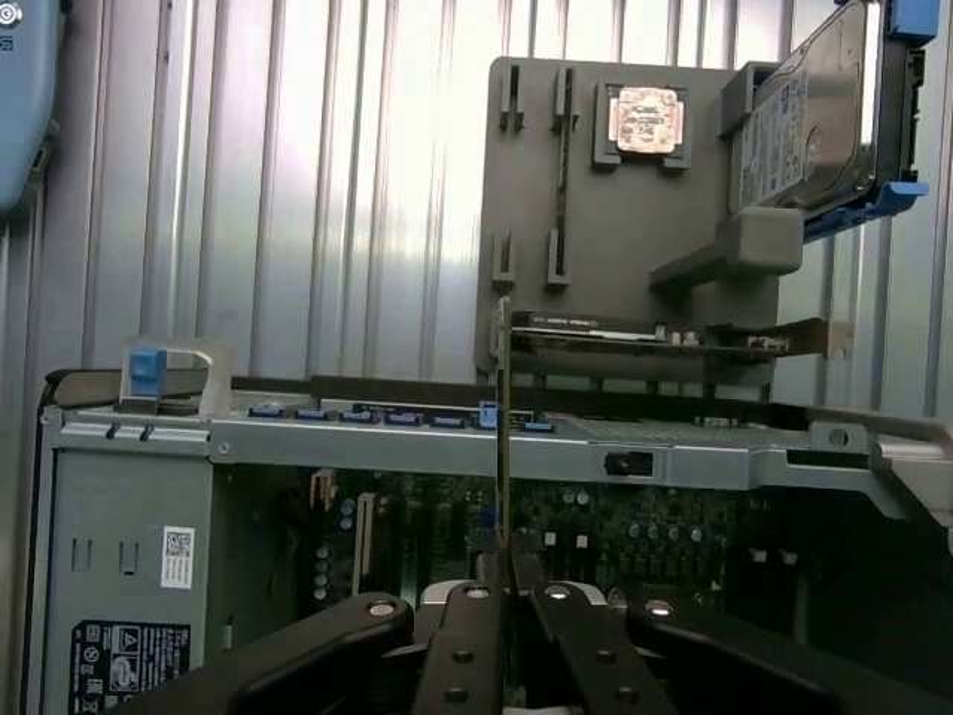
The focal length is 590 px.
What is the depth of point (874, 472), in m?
0.256
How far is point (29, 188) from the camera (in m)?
0.382
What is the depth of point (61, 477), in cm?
24.2
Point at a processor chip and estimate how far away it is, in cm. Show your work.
Location: (649, 110)
Edge pixels: (617, 120), (681, 120)
Span in the image = 681 − 617 = 64 px
Physical span ≈ 4.3 cm
Distance = focal length × physical span / span in the image = 590 × 4.3 / 64 = 39.6 cm
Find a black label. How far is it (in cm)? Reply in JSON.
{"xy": [121, 662], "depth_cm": 24.4}
